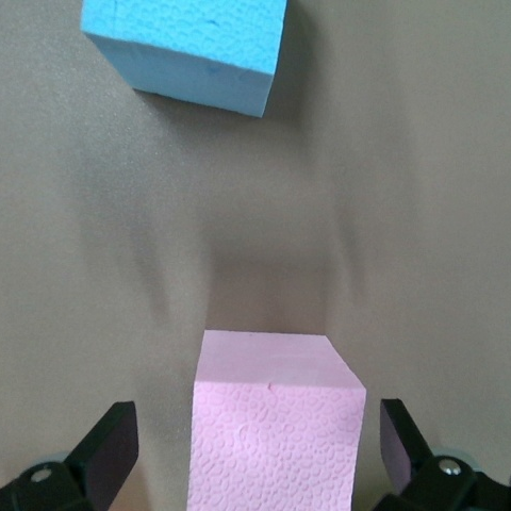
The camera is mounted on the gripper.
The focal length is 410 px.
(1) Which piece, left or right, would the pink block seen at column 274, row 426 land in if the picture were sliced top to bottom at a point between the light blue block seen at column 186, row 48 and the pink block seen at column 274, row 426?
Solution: right
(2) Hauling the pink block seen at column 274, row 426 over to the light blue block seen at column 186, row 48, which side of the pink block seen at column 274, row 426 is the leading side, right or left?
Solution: left
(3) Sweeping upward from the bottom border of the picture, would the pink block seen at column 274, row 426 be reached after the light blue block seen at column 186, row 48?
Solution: no
